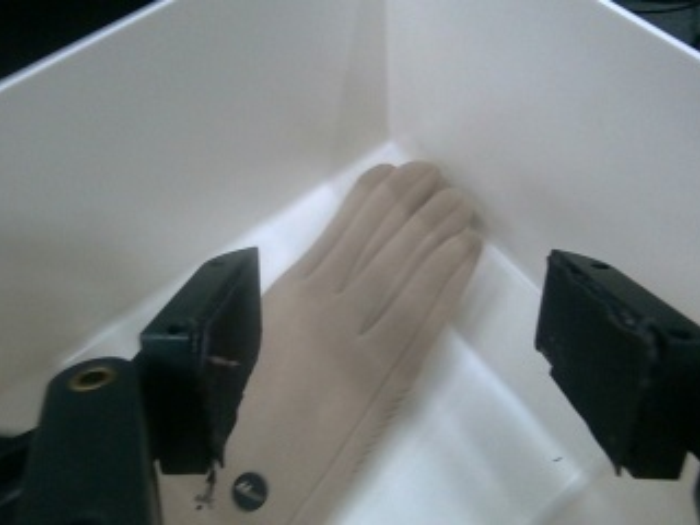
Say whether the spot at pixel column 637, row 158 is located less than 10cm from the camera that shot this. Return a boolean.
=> False
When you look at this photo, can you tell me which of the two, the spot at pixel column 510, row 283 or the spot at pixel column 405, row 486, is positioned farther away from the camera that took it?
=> The spot at pixel column 510, row 283
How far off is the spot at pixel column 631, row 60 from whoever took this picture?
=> Approximately 13.4cm
